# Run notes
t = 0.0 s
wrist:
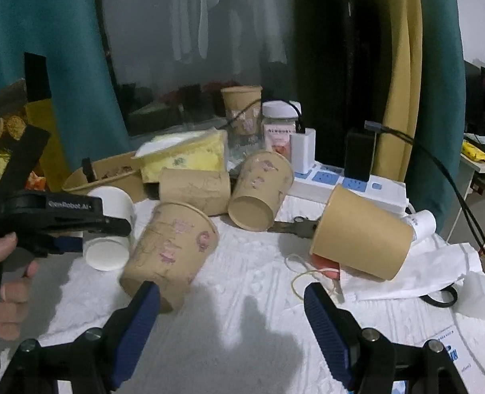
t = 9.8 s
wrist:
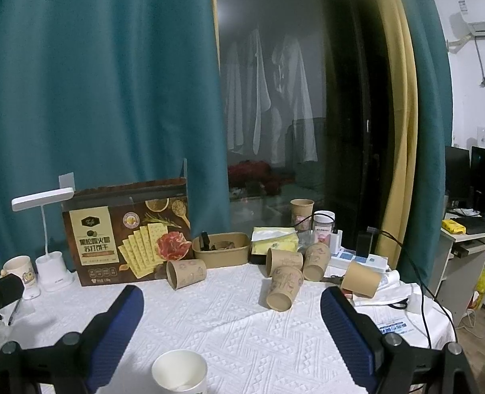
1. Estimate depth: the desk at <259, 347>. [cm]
Close to 37.1 centimeters.
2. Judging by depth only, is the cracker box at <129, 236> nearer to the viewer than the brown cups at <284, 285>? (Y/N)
N
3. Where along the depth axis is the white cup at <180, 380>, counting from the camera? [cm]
Depth: 28.2 centimeters.
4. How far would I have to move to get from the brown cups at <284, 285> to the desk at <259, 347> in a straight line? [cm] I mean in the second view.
About 13.9 centimeters.
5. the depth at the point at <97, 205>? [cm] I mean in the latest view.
It's 51.6 centimeters away.
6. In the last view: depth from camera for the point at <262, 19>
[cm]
108.8 centimeters from the camera.
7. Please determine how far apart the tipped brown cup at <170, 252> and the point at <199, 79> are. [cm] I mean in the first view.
About 80.6 centimeters, straight-line.
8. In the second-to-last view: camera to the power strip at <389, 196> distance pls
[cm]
The camera is 28.1 centimeters from the power strip at <389, 196>.
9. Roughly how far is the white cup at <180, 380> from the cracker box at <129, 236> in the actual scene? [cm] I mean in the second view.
It comes to 37.7 centimeters.
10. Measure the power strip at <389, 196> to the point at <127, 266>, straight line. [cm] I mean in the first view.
Estimated: 31.1 centimeters.
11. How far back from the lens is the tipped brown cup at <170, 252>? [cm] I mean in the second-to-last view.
18.7 centimeters.
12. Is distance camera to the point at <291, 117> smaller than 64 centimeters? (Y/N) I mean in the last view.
N
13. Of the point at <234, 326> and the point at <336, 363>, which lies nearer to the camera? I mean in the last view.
The point at <336, 363> is closer.
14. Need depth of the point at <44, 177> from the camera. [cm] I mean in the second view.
I'd estimate 53.6 centimeters.
